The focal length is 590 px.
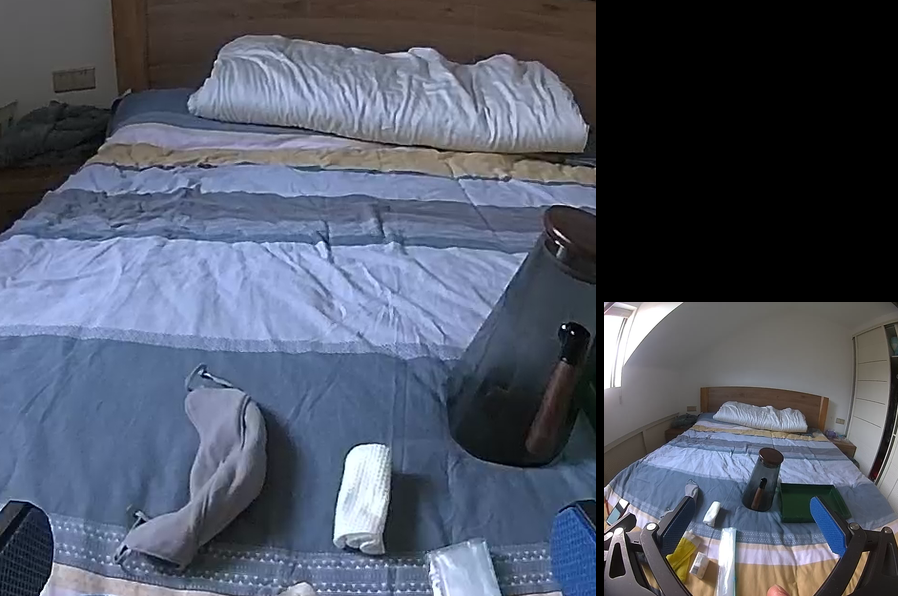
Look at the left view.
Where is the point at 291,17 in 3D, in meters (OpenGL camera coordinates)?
(-0.018, 0.913, -1.772)

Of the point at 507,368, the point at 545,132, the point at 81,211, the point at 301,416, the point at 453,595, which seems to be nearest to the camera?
the point at 453,595

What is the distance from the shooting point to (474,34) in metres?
1.750

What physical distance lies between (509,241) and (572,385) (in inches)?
24.52

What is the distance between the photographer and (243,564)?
0.436 metres

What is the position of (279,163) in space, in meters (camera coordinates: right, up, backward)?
(-0.044, 0.329, -1.423)

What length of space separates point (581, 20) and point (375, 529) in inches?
75.69

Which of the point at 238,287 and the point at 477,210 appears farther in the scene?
the point at 477,210

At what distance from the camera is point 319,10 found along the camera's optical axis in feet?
5.766

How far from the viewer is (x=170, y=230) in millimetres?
1051

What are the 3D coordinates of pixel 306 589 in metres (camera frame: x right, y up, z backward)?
(0.006, -0.207, -0.386)

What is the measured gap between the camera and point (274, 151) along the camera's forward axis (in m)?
1.496

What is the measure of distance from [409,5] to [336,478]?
1.675 metres

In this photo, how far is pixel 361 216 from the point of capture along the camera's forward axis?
1.103 m

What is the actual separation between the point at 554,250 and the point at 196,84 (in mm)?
1692

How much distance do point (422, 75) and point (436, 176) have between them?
0.343m

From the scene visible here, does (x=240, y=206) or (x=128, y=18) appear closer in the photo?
(x=240, y=206)

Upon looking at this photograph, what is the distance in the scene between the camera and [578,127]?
1416 millimetres

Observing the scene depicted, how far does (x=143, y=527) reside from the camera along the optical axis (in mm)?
443

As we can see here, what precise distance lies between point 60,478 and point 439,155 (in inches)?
50.54

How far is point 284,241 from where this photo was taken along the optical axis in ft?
3.301

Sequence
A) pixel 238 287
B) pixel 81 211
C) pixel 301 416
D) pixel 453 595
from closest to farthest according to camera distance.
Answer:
pixel 453 595 → pixel 301 416 → pixel 238 287 → pixel 81 211

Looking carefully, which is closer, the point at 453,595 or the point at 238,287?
the point at 453,595
